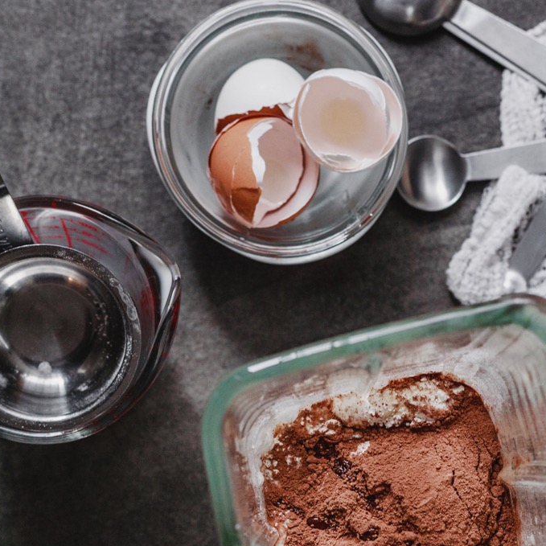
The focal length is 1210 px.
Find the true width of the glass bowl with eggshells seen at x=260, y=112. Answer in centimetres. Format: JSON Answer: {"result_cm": 11.2}
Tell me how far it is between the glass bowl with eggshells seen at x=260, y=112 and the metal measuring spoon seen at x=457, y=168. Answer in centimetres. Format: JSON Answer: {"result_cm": 9.1}
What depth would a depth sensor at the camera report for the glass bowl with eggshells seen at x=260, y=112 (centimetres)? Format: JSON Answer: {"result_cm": 48.9}
